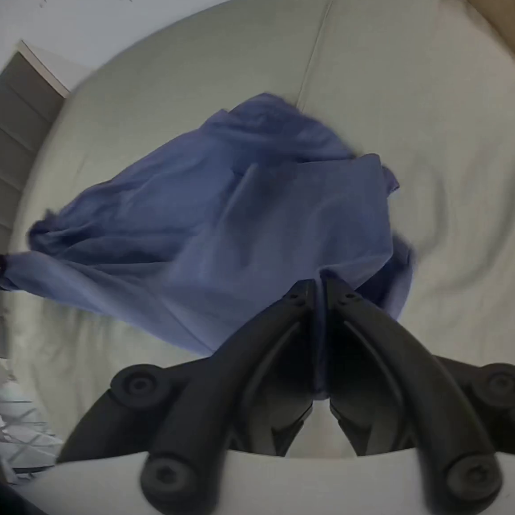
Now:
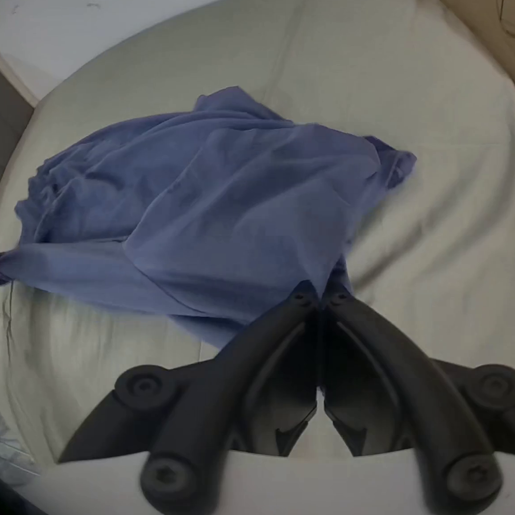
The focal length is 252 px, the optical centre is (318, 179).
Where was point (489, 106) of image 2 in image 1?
[507, 102]
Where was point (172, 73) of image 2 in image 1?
[209, 73]
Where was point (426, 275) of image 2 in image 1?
[444, 255]
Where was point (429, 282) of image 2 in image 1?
[447, 262]
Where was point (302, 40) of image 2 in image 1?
[331, 40]
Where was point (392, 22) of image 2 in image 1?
[416, 20]
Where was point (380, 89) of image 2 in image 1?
[405, 87]
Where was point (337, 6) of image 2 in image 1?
[362, 5]
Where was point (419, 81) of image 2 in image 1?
[441, 79]
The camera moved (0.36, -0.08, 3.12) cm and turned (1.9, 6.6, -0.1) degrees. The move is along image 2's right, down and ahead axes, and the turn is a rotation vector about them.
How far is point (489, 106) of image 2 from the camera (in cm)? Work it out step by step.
Match in image 1: (507, 102)
Lens distortion: too large to triangulate
Estimated depth ≈ 25.9 cm
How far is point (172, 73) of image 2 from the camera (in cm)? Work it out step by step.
Match in image 1: (209, 73)
Lens distortion: too large to triangulate
Estimated depth ≈ 37.3 cm
